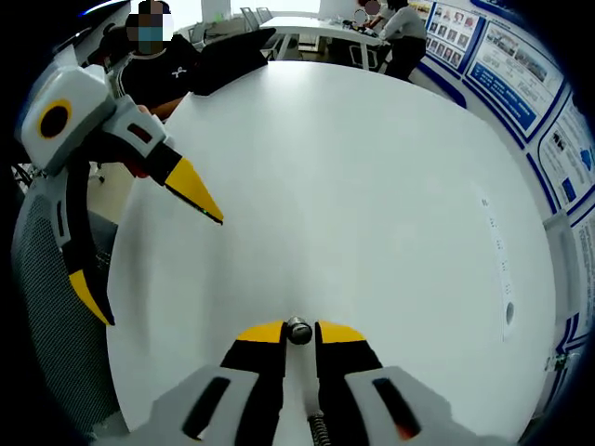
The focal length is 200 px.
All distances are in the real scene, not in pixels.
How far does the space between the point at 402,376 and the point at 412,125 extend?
16.15 inches

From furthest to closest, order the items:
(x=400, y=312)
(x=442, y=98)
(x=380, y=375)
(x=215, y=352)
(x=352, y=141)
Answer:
(x=442, y=98) → (x=352, y=141) → (x=400, y=312) → (x=215, y=352) → (x=380, y=375)

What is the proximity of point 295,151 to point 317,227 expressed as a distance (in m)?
0.109

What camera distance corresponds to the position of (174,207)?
0.195 metres

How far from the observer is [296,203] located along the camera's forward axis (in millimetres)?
207

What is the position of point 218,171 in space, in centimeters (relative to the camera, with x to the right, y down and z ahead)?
(-10.2, -7.2, 21.9)

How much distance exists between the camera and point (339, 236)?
0.642 ft

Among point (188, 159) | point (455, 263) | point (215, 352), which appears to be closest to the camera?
point (215, 352)

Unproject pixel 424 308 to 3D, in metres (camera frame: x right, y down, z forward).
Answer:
(0.133, 0.084, 0.169)

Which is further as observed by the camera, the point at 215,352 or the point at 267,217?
the point at 267,217

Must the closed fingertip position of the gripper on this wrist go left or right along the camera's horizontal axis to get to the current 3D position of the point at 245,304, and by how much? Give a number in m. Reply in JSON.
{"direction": "left", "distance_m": 0.053}

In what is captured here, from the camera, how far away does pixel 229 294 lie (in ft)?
0.538

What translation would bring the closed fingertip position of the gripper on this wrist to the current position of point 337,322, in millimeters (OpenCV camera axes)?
(29, 22, 35)

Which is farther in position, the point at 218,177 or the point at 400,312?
the point at 218,177

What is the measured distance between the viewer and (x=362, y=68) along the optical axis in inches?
54.98

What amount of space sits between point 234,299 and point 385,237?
165 mm

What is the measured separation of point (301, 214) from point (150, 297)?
187mm

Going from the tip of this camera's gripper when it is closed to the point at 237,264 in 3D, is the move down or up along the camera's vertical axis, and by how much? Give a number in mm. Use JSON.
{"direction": "up", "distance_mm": 29}

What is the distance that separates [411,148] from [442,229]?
150 millimetres

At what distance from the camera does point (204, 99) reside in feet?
0.980

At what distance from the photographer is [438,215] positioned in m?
0.220

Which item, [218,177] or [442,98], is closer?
[218,177]

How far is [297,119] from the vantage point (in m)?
0.272

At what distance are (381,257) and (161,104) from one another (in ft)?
2.840

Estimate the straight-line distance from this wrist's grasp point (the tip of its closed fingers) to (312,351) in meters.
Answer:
0.051

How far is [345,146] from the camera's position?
9.94 inches

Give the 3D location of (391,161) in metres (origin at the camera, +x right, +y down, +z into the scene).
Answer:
(0.131, -0.099, 0.250)
